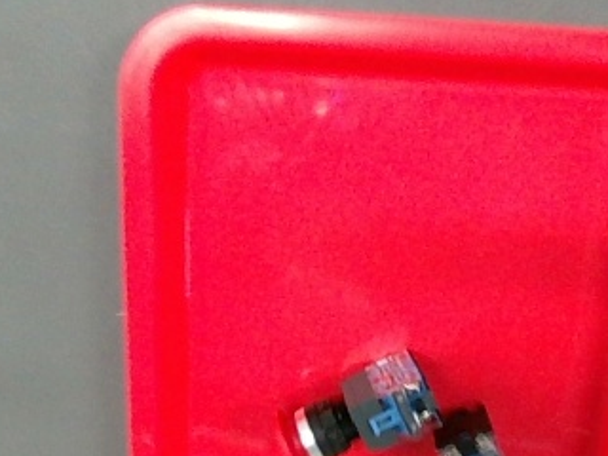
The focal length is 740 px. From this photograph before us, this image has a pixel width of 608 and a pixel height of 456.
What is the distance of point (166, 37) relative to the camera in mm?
324

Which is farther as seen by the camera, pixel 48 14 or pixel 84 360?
pixel 84 360

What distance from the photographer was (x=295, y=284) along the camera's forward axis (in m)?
0.365

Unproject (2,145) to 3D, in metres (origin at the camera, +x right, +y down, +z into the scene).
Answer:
(-0.143, -0.039, 0.359)

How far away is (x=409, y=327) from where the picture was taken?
36.6 cm

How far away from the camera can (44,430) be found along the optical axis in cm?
38.7

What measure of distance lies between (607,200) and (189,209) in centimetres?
19.9

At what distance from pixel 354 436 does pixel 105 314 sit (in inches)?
5.50

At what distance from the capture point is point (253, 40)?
32.9 centimetres

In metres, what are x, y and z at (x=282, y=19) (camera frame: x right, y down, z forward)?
(-0.009, -0.088, 0.328)

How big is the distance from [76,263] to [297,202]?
0.375ft

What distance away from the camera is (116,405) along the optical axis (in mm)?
383

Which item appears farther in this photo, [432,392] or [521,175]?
[432,392]

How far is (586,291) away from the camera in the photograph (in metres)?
0.357

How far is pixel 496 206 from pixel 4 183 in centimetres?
23.7

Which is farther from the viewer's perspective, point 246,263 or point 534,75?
point 246,263

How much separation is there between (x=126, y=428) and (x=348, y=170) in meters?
0.180

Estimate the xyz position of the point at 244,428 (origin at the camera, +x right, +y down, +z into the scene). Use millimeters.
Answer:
(-32, 106, 381)

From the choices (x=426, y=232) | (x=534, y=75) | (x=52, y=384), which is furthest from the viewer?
(x=52, y=384)

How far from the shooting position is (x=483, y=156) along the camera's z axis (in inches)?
13.66

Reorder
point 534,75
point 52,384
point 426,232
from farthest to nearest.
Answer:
1. point 52,384
2. point 426,232
3. point 534,75

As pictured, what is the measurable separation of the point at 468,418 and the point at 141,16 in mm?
245

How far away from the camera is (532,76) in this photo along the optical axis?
1.096 ft
